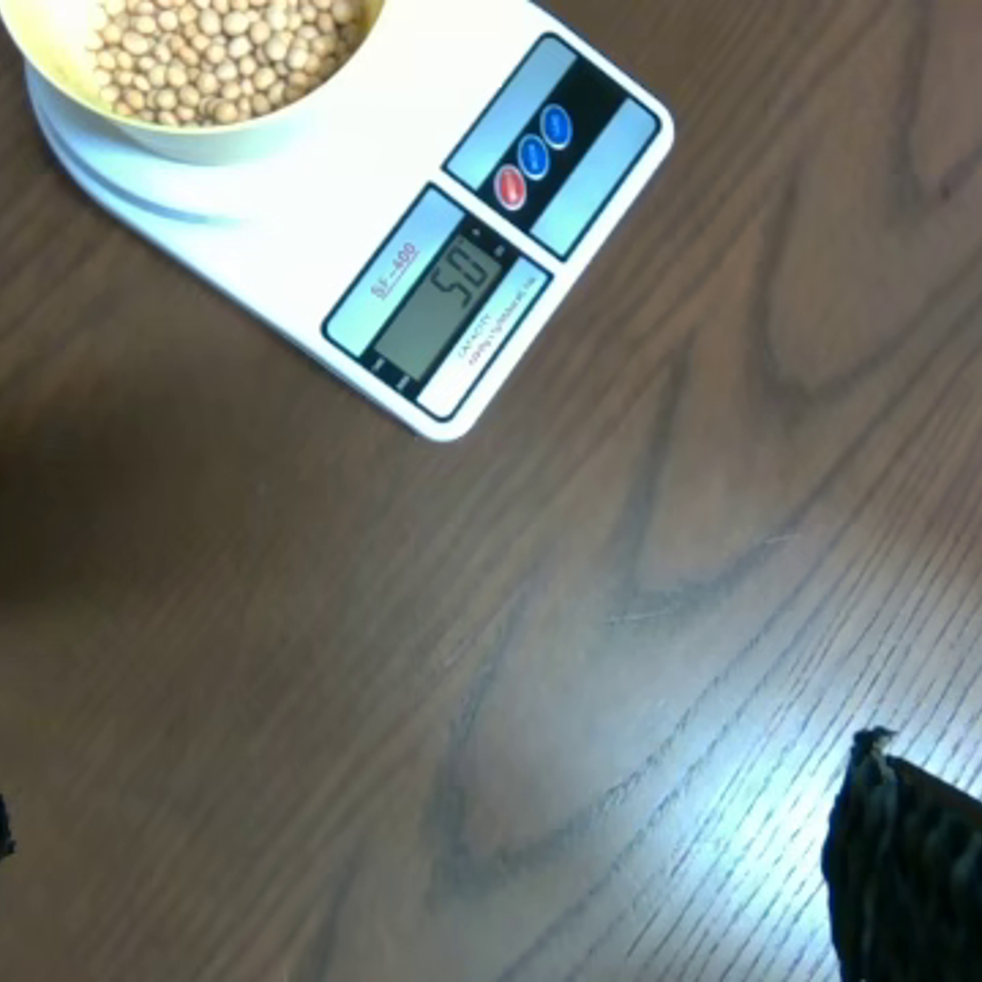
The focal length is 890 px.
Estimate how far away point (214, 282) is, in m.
0.307
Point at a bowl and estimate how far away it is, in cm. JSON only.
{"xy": [241, 140], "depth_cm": 26.4}
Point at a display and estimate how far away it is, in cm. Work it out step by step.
Location: (465, 274)
Edges: (396, 364), (481, 250)
Apparent size = √((481 − 396)² + (364 − 250)²) = 142 px
Real size ≈ 5.1 cm
Depth = focal length × real size / apparent size = 890 × 5.1 / 142 = 32.0 cm
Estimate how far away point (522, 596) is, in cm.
31.8
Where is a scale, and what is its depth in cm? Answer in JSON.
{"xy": [405, 235], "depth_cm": 31.0}
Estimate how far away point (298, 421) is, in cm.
32.2
